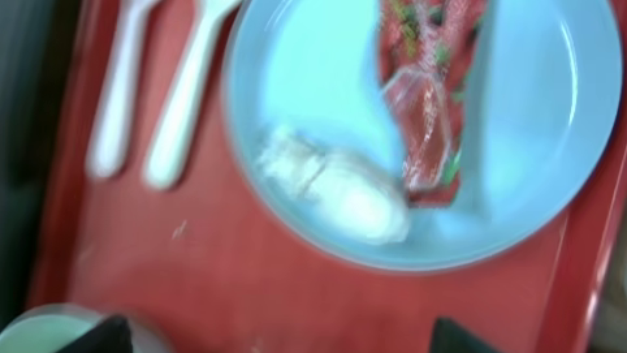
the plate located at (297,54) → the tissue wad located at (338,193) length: 8 cm
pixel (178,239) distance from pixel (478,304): 17 cm
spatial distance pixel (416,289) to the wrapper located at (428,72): 11 cm
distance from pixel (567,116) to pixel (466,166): 5 cm
